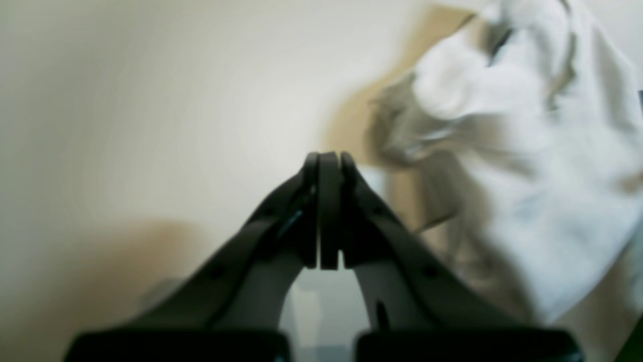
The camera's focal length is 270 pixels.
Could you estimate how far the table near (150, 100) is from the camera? Close to 17.3 cm.
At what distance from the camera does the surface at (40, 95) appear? It's 15.9 cm away.
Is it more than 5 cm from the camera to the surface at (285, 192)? Yes.
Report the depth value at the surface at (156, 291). Somewhere near 17.1 cm.
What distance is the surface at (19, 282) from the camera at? Approximately 15.4 cm.
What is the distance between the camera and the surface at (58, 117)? Maybe 16.1 cm.
